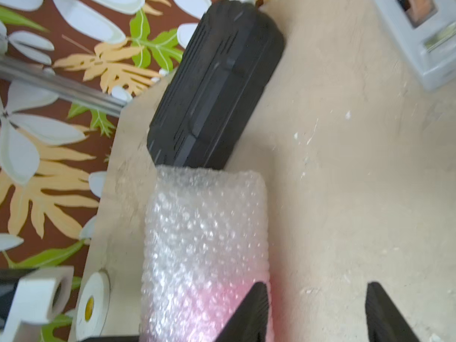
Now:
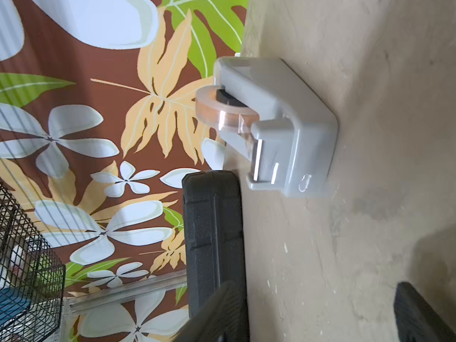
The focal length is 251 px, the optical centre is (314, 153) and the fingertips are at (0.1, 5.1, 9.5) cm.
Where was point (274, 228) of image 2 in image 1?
[337, 97]
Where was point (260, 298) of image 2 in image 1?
[260, 147]
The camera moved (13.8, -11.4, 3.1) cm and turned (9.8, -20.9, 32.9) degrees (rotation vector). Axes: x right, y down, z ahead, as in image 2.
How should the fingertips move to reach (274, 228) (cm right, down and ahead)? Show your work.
Same point in image 1: (337, 97)
Lens distortion: small
Corrected for the turn = (337, 97) rotated by (-9.8, 20.9, -32.9) degrees = (404, 106)
Shift in x = 404 − 274 = 130 px
Pixels from centre = 404 − 314 = 90 px
Depth = (focal length × move right − pixels from centre × move ahead) ÷ shift = (251 × 13.8 − 90 × 3.1) ÷ 130 = (3463.8 − 279) ÷ 130 = 3184.8 ÷ 130 = 24.5 cm
Right of the camera ≈ -3.9 cm
Down from the camera ≈ 6.8 cm
Offset = (right, down, depth) − fingertips = (-3.9, 6.8, 24.5) − (0.1, 5.1, 9.5) = (-4.0, 1.7, 15.0) cm
Would the fingertips close on that exact spot? no
